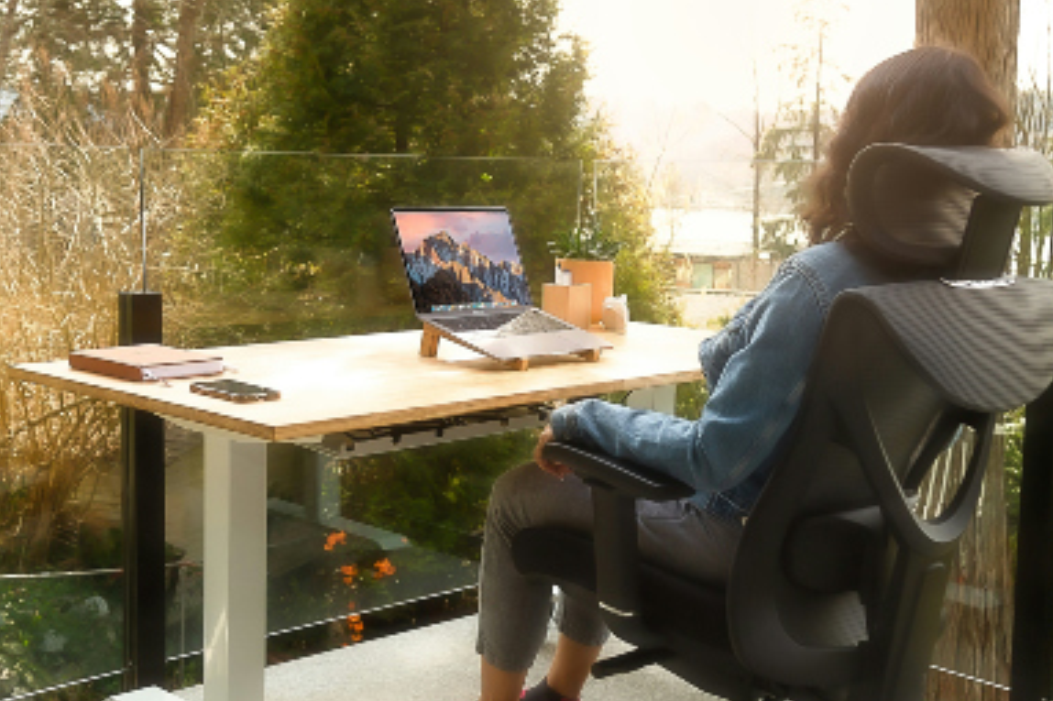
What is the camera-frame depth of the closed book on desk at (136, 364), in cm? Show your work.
Edges: (68, 362), (223, 362)
Actual size parallel to the image plane ~ 27.5 cm
Size in pixels = 223 - 68 = 155 px
Focal length ~ 1410 px
Distance from the camera = focal length * actual size / size in pixels = 1410 * 27.5 / 155 = 250.2 cm
